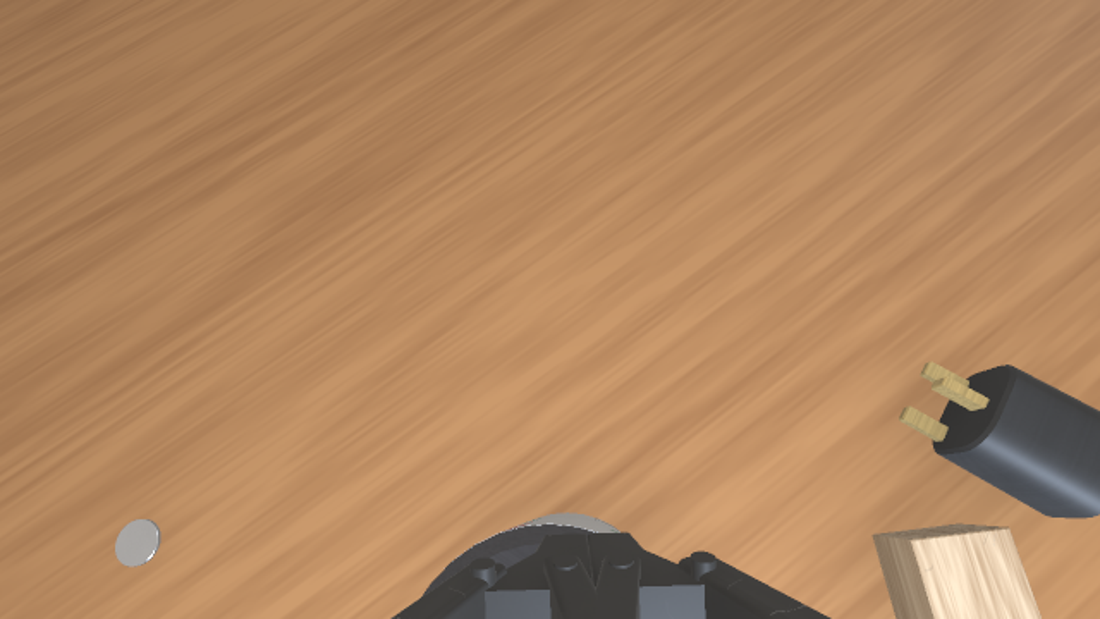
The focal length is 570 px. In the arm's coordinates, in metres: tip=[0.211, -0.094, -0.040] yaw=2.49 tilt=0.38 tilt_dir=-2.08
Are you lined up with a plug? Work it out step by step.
Plug: at (1018, 437)
Where the gripper would land: (588, 569)
Gap right in the picture: about 0.152 m
Gap up in the picture: about 0.032 m
Picture right, in the arm's axes = (cos(yaw), sin(yaw)) = (cos(2.49), sin(2.49)) = (-0.795, 0.606)
Picture up, in the arm's axes = (-sin(yaw), cos(yaw)) = (-0.606, -0.795)
Move = gap right * picture right + gap up * picture up = 0.152 * (-0.795, 0.606) + 0.032 * (-0.606, -0.795) = (-0.140, 0.067) m
Goal = tip + move = (0.211, -0.094) + (-0.140, 0.067) = (0.071, -0.027) m
Distance to move = sqrt((-0.140)^2 + 0.067^2) = 0.155 m
Lined up (within 0.02 m)? 0.155 >= 0.02, so no
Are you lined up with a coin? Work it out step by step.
Coin: at (138, 542)
Where the gripper would land: (588, 569)
Gap right in the picture: about -0.195 m
Gap up in the picture: about 0.002 m
Picture right, in the arm's axes = (cos(yaw), sin(yaw)) = (cos(2.49), sin(2.49)) = (-0.795, 0.606)
Picture up, in the arm's axes = (-sin(yaw), cos(yaw)) = (-0.606, -0.795)
Move = gap right * picture right + gap up * picture up = -0.195 * (-0.795, 0.606) + 0.002 * (-0.606, -0.795) = (0.154, -0.120) m
Goal = tip + move = (0.211, -0.094) + (0.154, -0.120) = (0.365, -0.214) m
Distance to move = sqrt(0.154^2 + (-0.120)^2) = 0.195 m
Lined up (within 0.02 m)? 0.195 >= 0.02, so no
